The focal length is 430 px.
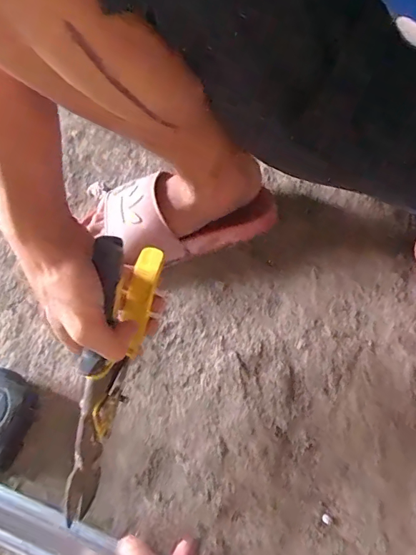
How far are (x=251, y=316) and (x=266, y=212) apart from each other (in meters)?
0.132

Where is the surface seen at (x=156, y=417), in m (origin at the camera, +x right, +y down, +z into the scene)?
(-0.051, 0.139, 0.427)

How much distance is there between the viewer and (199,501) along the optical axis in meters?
0.394

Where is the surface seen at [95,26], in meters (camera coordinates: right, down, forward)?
(-0.049, -0.108, 0.186)

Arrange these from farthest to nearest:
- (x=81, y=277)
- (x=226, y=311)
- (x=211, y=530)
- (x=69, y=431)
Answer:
(x=226, y=311)
(x=69, y=431)
(x=211, y=530)
(x=81, y=277)

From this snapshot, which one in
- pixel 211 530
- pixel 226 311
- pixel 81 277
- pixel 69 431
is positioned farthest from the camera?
pixel 226 311

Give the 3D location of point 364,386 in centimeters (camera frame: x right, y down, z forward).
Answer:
(15.9, 11.0, 43.4)

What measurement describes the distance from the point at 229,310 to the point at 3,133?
0.282m

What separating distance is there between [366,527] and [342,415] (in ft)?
0.314

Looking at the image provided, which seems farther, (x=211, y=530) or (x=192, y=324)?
(x=192, y=324)

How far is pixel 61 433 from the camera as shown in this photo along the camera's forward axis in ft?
1.397

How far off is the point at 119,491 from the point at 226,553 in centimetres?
11.1

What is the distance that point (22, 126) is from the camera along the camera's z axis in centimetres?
29.3

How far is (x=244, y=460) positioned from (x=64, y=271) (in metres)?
0.254

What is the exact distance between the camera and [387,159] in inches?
13.91

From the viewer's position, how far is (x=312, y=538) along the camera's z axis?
0.379 metres

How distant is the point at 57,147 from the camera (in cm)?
31.4

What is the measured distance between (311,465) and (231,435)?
0.259 ft

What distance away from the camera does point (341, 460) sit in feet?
1.328

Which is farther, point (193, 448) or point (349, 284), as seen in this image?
point (349, 284)

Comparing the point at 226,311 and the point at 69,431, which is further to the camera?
the point at 226,311

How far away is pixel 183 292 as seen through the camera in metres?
0.482

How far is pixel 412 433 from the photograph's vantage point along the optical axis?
41.5cm
